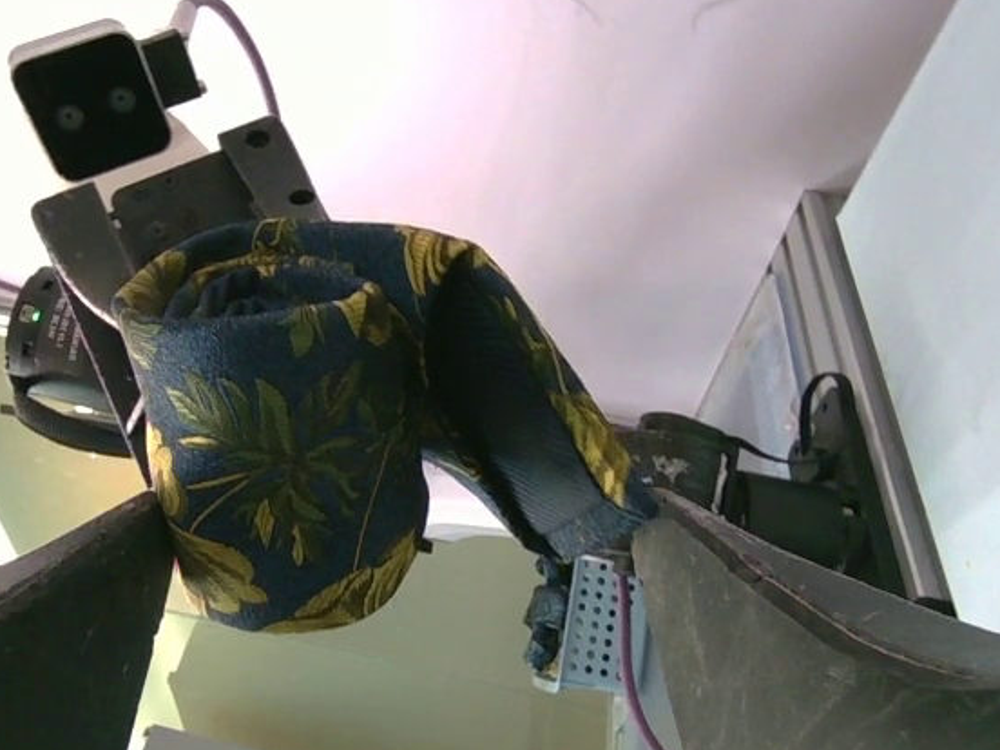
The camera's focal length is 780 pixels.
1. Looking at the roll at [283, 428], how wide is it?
The width across the roll at [283, 428] works out to 2.8 in.
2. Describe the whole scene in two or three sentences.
A rolled piece of dark blue fabric with yellow and green leaf patterns hangs in front of the camera, one end trailing off to the right, with dark gripper fingers at the lower left and right. Behind it are black robotic parts, cables, a metal rail and a pale ceiling-like surface. A light blue perforated basket is visible toward the bottom.
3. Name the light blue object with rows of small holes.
A perforated plastic basket
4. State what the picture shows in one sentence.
A roll of navy fabric with a leafy yellow and green pattern is seen close up between dark gripper fingers, with robotic equipment in the background.
